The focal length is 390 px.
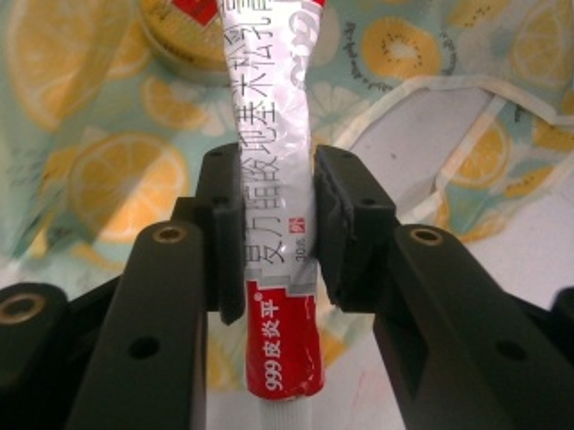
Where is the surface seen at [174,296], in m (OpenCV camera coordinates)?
(-0.018, 0.013, 0.061)

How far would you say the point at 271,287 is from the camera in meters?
0.092

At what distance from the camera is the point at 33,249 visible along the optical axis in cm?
13.9

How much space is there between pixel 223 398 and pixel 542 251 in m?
0.190

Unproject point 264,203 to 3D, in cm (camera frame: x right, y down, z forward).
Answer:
(-0.6, -0.3, 9.3)

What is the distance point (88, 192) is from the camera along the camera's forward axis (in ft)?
0.515

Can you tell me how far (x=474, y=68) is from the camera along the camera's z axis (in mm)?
233

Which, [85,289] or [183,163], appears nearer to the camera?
[85,289]

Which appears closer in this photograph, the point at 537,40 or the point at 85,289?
the point at 85,289

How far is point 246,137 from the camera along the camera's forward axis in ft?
0.290

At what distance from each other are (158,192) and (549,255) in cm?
21.4

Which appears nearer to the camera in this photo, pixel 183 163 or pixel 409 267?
pixel 409 267

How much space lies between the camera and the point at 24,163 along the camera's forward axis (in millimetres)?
113

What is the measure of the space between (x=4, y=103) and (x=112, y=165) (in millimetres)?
58

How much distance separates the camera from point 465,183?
0.220 metres

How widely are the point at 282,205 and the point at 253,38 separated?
0.038 m

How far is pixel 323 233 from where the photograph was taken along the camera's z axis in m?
0.094
